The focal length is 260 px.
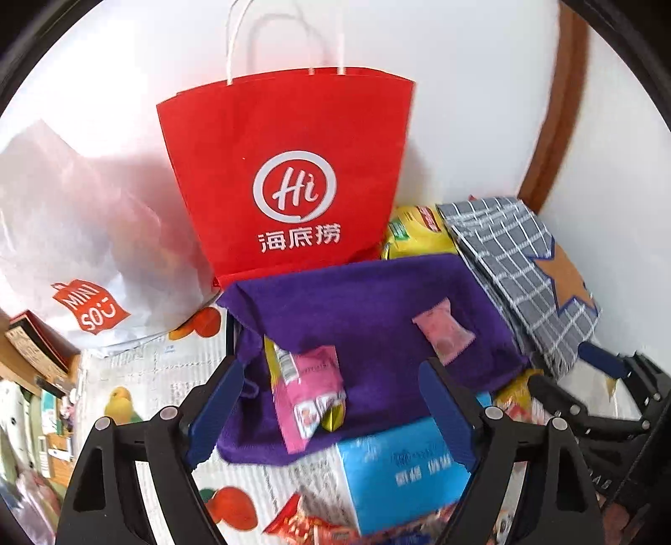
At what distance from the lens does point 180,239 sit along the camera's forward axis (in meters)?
0.286

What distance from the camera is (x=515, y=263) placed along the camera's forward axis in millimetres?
362

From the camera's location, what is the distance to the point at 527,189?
46.1 centimetres

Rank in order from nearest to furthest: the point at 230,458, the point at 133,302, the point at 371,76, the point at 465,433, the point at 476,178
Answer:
the point at 465,433 → the point at 371,76 → the point at 230,458 → the point at 133,302 → the point at 476,178

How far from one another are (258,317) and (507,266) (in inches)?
15.35

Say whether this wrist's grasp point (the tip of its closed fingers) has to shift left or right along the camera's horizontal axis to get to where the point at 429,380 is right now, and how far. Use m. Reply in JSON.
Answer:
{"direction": "right", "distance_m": 0.041}

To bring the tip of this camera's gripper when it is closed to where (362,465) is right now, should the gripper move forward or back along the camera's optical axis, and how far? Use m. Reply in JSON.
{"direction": "forward", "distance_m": 0.037}

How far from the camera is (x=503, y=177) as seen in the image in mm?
440

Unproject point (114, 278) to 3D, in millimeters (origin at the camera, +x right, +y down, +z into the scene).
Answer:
(-217, -12, 191)

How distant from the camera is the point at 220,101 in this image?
151 mm

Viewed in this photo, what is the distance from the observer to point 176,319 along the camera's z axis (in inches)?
11.58

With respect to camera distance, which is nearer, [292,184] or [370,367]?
[292,184]

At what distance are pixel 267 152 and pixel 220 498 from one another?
0.339 meters

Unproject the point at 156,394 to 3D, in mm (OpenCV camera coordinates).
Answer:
(-214, 127, 245)

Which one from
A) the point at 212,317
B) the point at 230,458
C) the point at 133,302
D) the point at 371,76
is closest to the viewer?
the point at 371,76

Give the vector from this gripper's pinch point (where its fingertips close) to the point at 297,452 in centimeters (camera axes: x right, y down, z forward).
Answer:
(-2.7, 9.9, 5.2)

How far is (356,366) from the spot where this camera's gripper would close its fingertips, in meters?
0.162

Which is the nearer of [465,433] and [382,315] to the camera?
[465,433]

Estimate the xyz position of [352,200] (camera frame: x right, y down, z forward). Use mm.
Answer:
(24, -99, 268)

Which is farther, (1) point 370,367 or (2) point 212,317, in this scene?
(2) point 212,317

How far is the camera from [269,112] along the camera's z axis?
172mm

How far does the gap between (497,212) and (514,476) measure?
1.425 ft

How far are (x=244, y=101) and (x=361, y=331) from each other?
27.5 centimetres

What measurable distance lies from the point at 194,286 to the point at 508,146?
2.040ft

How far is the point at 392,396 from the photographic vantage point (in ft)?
0.846

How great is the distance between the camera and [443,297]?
339 mm

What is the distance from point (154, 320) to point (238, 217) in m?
0.166
